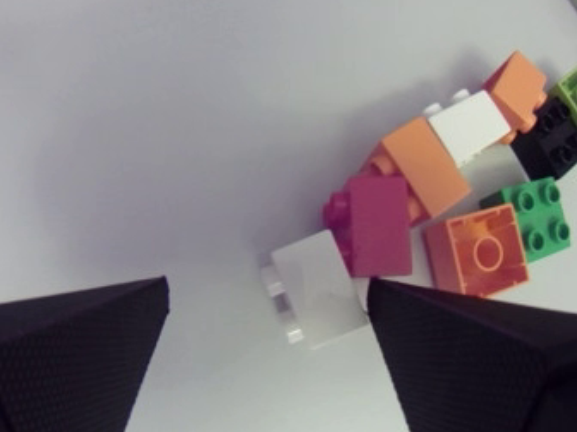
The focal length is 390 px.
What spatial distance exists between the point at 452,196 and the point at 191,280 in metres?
0.10

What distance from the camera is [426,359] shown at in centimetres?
7.7

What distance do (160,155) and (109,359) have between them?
9.5 centimetres

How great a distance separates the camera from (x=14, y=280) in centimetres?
13.6

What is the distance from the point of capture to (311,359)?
5.46 inches

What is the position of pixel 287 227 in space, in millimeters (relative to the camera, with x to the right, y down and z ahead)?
(0, 4, 148)

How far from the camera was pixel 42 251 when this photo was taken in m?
0.14

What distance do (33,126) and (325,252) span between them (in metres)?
0.14

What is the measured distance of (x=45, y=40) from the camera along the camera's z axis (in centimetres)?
15.9

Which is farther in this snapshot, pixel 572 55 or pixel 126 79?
pixel 572 55

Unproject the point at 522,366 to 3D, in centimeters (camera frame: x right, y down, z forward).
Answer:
(3.4, 2.3, 4.7)

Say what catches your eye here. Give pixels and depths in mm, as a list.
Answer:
- white brick (315, 290): 113 mm

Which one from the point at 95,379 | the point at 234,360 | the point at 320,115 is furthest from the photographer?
the point at 320,115

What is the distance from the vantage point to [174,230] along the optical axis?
0.476 feet

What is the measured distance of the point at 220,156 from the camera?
15.2cm

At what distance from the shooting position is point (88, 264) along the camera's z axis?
140 millimetres

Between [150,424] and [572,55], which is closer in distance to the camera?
[150,424]

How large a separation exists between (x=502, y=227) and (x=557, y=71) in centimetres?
12.0
